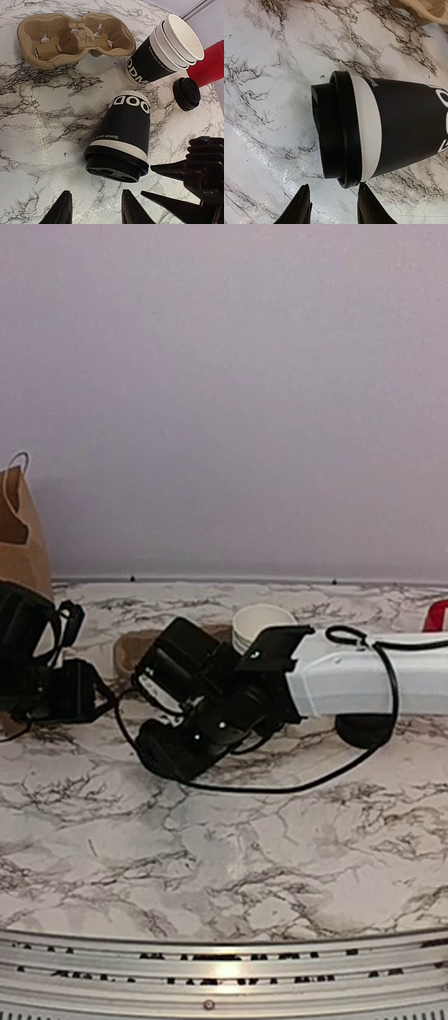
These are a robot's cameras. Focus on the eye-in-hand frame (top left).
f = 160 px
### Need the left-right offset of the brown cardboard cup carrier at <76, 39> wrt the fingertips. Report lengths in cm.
About 3.2 centimetres to the left, I think.

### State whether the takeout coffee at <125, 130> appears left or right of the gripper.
Pretty sure it's right.

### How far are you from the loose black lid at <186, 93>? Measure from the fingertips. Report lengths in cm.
My estimate: 35.2 centimetres.

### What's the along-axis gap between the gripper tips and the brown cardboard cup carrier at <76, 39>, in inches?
That'd be 7.9 inches.

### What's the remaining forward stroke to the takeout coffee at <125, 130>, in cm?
About 9.6 centimetres along the axis.

